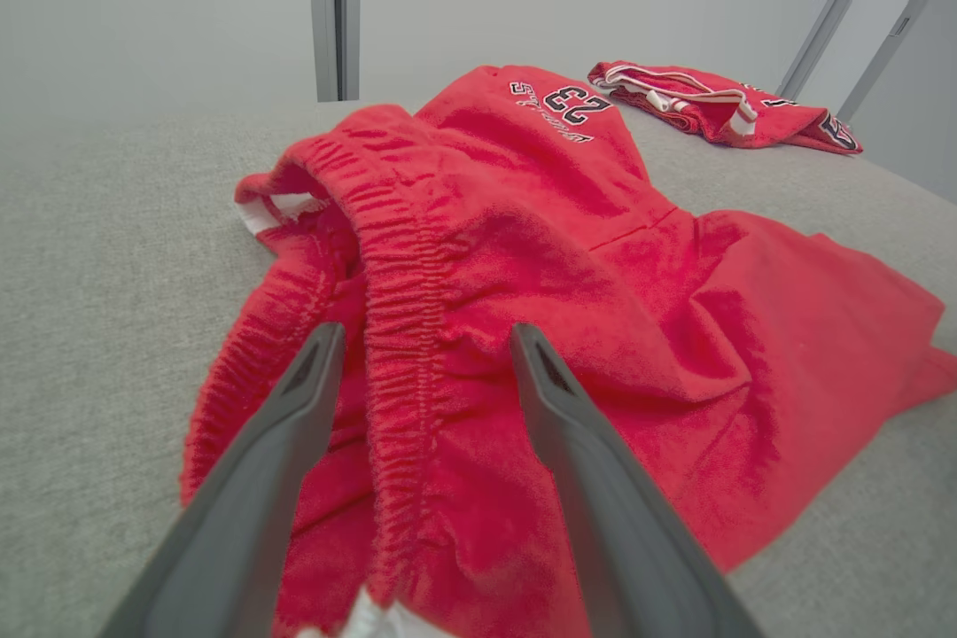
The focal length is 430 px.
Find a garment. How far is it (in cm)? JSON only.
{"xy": [714, 107], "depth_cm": 35.7}
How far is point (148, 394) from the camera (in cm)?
13.8
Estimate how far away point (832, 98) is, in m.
1.031
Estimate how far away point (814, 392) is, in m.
0.157
